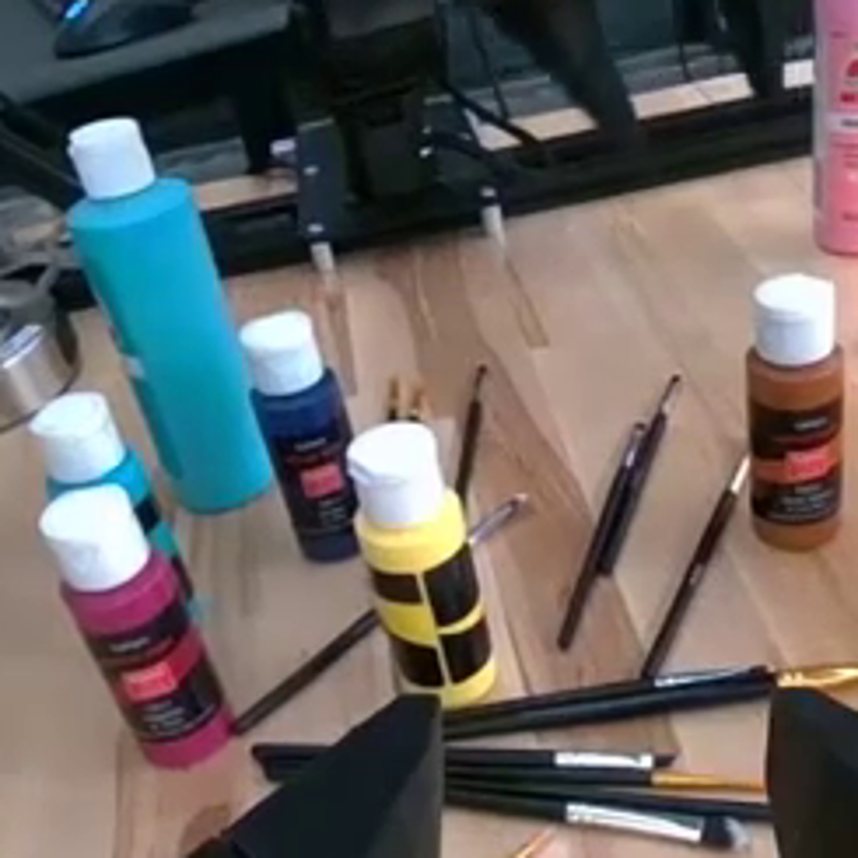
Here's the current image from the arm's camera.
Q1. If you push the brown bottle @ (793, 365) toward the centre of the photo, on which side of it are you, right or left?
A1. right

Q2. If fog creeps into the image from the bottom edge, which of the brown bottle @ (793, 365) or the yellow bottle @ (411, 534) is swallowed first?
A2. the yellow bottle

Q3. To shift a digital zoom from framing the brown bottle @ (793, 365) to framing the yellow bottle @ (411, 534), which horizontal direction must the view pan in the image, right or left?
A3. left

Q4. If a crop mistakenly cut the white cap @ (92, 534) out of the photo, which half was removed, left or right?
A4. left

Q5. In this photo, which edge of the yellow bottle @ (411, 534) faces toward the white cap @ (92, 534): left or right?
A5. left

